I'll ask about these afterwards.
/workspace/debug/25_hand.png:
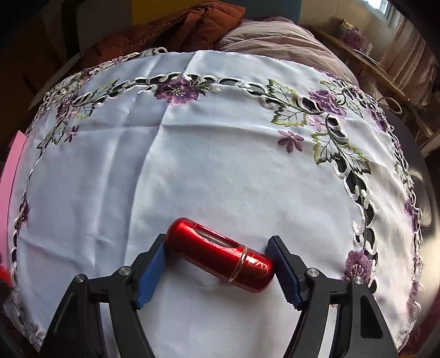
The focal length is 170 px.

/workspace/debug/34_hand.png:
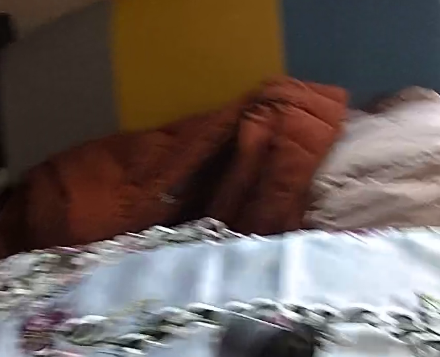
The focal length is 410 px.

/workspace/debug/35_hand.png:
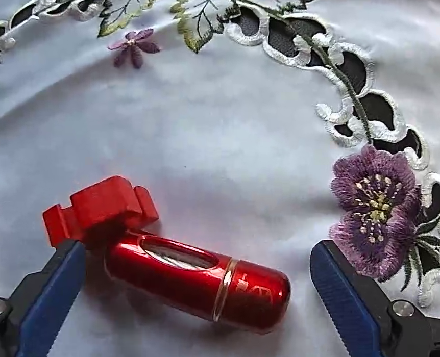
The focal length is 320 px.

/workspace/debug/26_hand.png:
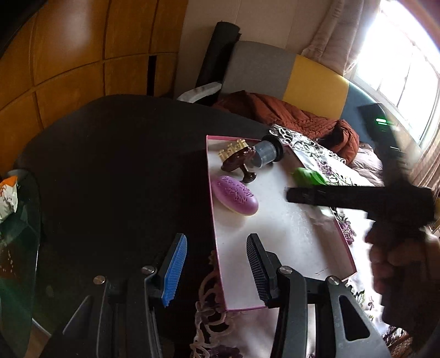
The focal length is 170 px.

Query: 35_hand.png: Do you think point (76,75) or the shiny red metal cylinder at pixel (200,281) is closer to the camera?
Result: shiny red metal cylinder at pixel (200,281)
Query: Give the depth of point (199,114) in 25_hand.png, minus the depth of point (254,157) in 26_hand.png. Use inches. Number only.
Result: -5.0
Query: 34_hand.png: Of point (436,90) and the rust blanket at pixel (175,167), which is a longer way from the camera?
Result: point (436,90)
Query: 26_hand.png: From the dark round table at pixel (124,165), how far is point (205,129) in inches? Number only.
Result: 8.4
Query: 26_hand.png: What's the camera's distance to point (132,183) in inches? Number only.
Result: 9.4
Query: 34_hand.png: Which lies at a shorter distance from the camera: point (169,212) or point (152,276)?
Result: point (152,276)
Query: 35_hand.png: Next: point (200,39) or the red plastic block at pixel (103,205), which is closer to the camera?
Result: red plastic block at pixel (103,205)
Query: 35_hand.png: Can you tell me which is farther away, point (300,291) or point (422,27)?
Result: point (422,27)
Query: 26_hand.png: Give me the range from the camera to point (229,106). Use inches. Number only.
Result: 30.1
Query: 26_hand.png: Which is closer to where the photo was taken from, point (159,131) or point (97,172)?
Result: point (97,172)
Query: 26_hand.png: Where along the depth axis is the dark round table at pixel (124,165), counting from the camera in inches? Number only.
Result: 10.2
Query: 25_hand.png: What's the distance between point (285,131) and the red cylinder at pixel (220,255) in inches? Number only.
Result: 5.3
